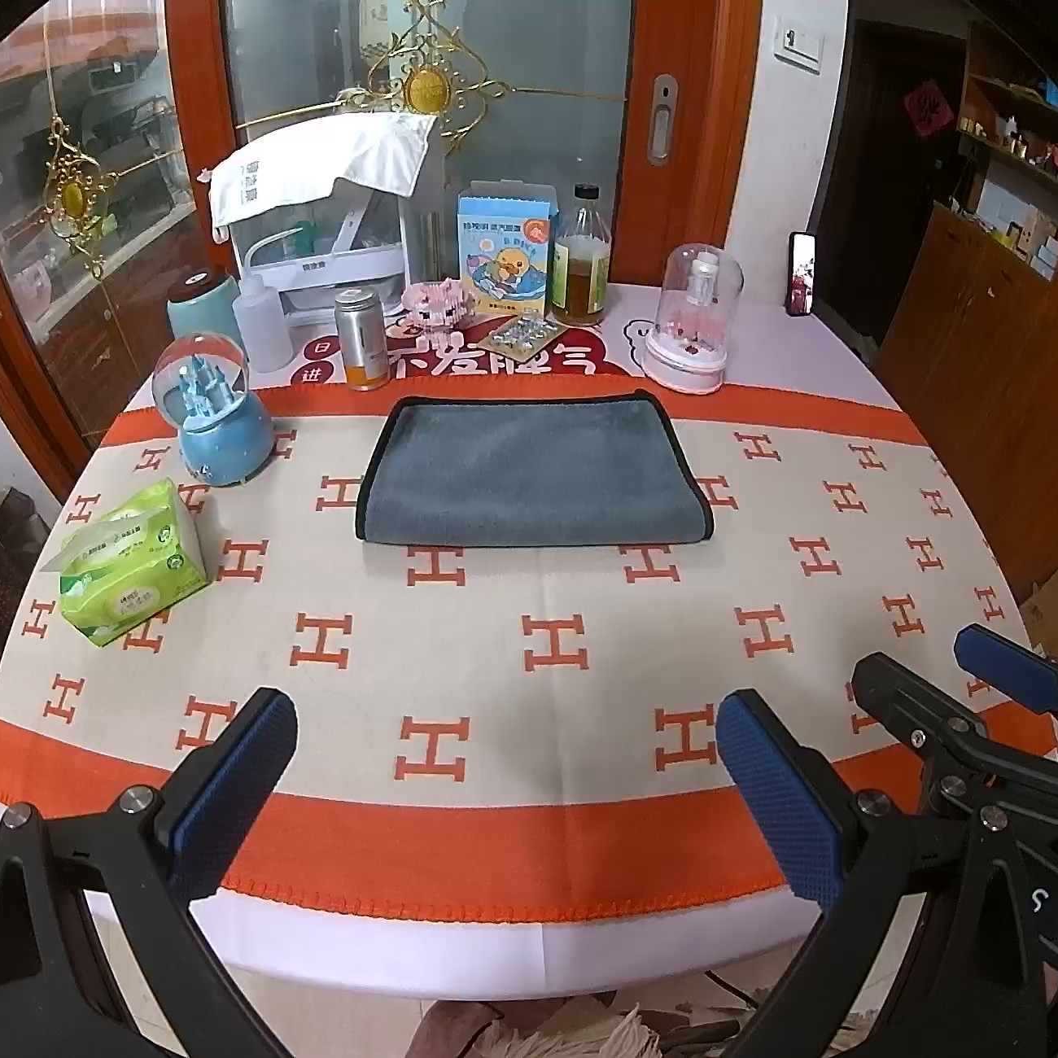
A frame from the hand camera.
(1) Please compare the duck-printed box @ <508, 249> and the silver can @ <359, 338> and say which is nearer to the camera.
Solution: The silver can is nearer.
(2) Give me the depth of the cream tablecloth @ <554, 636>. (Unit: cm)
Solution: 36.0 cm.
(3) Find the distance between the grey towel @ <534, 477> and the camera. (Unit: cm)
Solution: Looks like 43.6 cm.
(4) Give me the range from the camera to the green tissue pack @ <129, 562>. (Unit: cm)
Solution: Roughly 32.1 cm from the viewpoint.
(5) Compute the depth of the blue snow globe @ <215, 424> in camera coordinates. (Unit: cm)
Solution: Somewhere near 39.8 cm.
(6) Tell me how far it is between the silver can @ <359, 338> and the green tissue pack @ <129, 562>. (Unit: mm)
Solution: Best guess: 322 mm.
